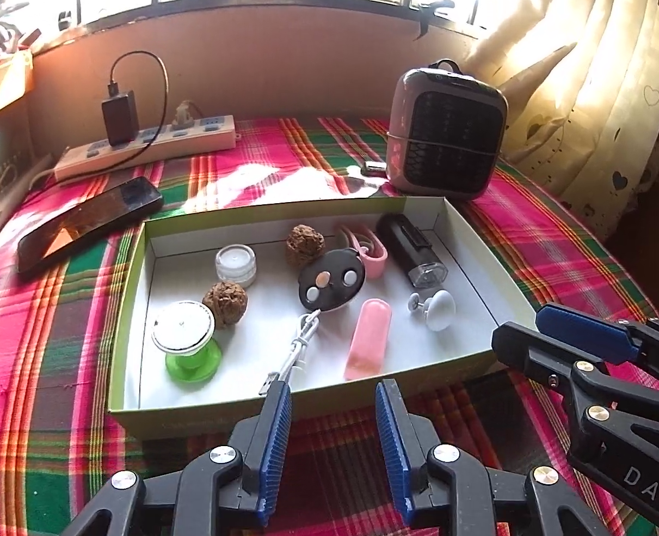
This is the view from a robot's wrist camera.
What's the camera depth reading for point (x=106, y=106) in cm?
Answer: Roughly 31.6 cm from the viewpoint.
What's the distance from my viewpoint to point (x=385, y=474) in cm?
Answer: 14.1 cm from the camera.
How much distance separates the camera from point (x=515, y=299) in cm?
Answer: 19.9 cm, roughly.
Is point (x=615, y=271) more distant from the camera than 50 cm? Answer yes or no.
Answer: no
